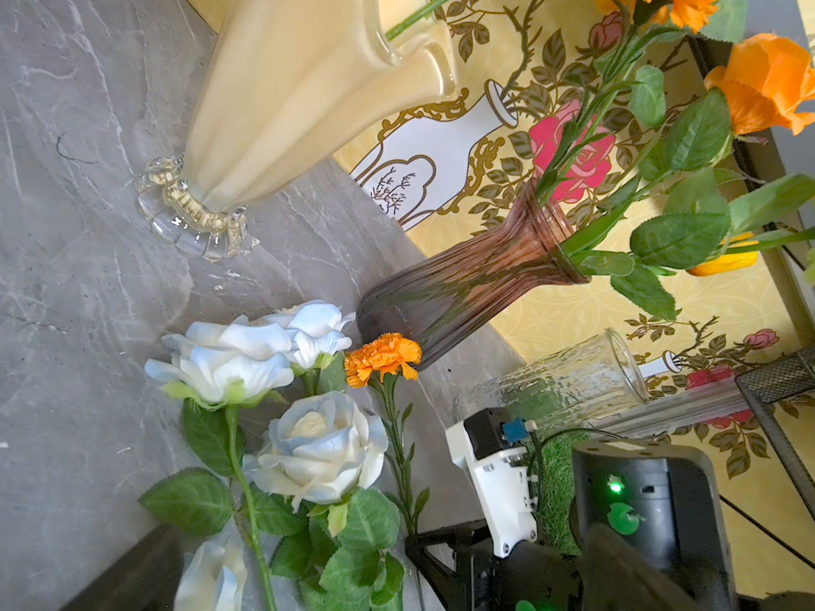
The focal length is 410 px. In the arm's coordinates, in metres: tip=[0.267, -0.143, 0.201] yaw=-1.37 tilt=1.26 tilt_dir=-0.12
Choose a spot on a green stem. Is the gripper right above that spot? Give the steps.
Green stem: at (232, 409)
Spot straight below the gripper: (102, 605)
Error right in the image ≈ 0.035 m
Error up in the image ≈ 0.103 m
Image right, in the arm's axes = (cos(yaw), sin(yaw)) = (cos(-1.37), sin(-1.37)) = (0.199, -0.980)
Image up, in the arm's axes = (-sin(yaw), cos(yaw)) = (0.980, 0.199)
Move = error right × image right + error up × image up = 0.035 × (0.199, -0.980) + 0.103 × (0.980, 0.199) = (0.108, -0.014) m
Target = tip + move = (0.267, -0.143) + (0.108, -0.014) = (0.375, -0.157) m
Length of the move = √(0.108² + (-0.014)²) = 0.109 m
Lined up (within 0.02 m)? 0.109 ≥ 0.02, so no
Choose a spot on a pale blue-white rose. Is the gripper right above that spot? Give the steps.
Pale blue-white rose: at (321, 457)
Spot straight below the gripper: (102, 605)
Error right in the image ≈ 0.066 m
Error up in the image ≈ 0.064 m
Image right, in the arm's axes = (cos(yaw), sin(yaw)) = (cos(-1.37), sin(-1.37)) = (0.199, -0.980)
Image up, in the arm's axes = (-sin(yaw), cos(yaw)) = (0.980, 0.199)
Move = error right × image right + error up × image up = 0.066 × (0.199, -0.980) + 0.064 × (0.980, 0.199) = (0.076, -0.052) m
Target = tip + move = (0.267, -0.143) + (0.076, -0.052) = (0.343, -0.195) m
Length of the move = √(0.076² + (-0.052)²) = 0.092 m
Lined up (within 0.02 m)? 0.092 ≥ 0.02, so no
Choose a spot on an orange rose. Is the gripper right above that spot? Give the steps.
Orange rose: at (768, 80)
Spot straight below the gripper: (102, 605)
Error right in the image ≈ 0.220 m
Error up in the image ≈ 0.283 m
Image right, in the arm's axes = (cos(yaw), sin(yaw)) = (cos(-1.37), sin(-1.37)) = (0.199, -0.980)
Image up, in the arm's axes = (-sin(yaw), cos(yaw)) = (0.980, 0.199)
Move = error right × image right + error up × image up = 0.220 × (0.199, -0.980) + 0.283 × (0.980, 0.199) = (0.321, -0.159) m
Target = tip + move = (0.267, -0.143) + (0.321, -0.159) = (0.588, -0.302) m
Length of the move = √(0.321² + (-0.159)²) = 0.358 m
Lined up (within 0.02 m)? 0.358 ≥ 0.02, so no
